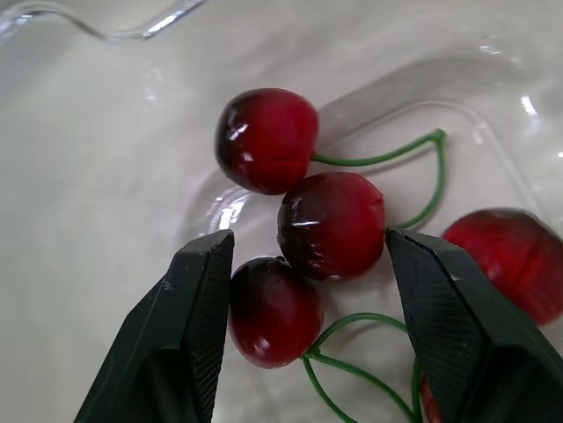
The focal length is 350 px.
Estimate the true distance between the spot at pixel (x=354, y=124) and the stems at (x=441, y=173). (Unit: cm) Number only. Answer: 3.2
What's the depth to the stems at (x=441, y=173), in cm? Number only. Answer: 10.8
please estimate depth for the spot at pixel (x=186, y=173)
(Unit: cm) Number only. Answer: 13.4
